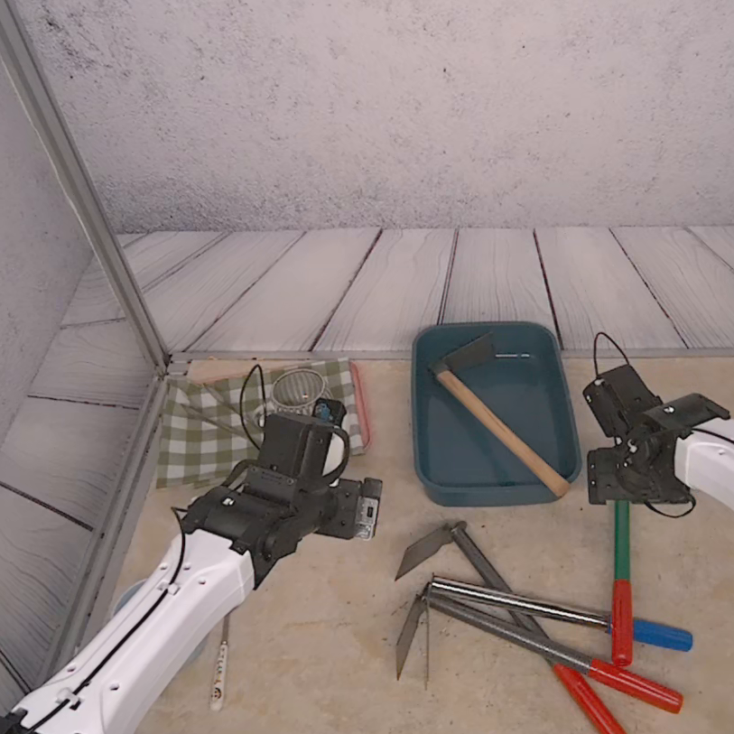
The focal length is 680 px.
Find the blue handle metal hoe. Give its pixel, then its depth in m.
(661, 635), 0.867 m
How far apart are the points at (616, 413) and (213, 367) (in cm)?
79.1
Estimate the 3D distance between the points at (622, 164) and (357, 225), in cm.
41.2
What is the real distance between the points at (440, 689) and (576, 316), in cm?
67.0
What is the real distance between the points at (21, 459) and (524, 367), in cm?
76.8
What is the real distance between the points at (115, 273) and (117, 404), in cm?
21.7
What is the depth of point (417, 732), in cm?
82.5
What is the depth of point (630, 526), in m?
0.975
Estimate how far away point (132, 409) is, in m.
1.195
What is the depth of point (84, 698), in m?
0.434
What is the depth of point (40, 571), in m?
0.913
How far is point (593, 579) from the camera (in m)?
0.952
